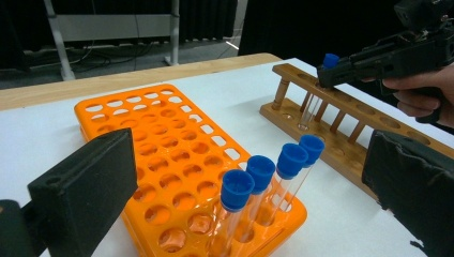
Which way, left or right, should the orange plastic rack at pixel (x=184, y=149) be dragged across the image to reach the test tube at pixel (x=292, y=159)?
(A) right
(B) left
A
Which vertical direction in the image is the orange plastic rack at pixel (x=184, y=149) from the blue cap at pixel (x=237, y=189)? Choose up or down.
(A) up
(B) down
A
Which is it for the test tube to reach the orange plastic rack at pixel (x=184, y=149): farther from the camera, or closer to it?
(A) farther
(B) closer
A
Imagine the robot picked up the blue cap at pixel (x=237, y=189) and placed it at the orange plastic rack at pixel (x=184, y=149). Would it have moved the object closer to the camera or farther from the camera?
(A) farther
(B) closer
A
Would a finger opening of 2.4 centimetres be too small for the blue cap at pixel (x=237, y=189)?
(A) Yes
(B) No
B
